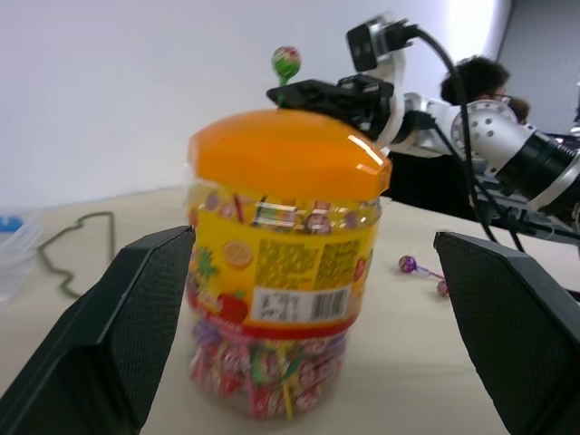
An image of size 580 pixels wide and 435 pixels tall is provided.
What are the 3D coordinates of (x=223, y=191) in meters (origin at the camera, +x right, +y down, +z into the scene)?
(-0.038, -0.016, 0.208)

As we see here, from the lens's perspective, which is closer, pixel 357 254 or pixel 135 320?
pixel 135 320

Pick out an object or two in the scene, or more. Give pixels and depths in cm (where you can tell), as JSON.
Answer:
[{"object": "purple lollipop", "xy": [409, 264], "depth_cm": 50.2}, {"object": "person", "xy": [480, 76]}]

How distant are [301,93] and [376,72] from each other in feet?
0.27

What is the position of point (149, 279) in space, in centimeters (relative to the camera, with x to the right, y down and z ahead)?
(-2.8, 1.2, 7.1)

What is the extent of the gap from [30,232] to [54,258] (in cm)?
6.6

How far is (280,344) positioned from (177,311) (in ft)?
0.49

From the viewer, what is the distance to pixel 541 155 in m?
0.32

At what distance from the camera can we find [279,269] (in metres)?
0.21

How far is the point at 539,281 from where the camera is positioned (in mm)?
67

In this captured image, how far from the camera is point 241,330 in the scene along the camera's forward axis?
0.23m

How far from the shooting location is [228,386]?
25.3 centimetres

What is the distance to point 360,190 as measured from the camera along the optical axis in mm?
200

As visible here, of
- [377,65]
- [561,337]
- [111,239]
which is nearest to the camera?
[561,337]

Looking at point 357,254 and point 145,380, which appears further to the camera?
point 357,254

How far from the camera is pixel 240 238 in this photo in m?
0.21

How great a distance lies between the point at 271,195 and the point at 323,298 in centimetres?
7.0

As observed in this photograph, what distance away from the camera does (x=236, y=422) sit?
253 mm
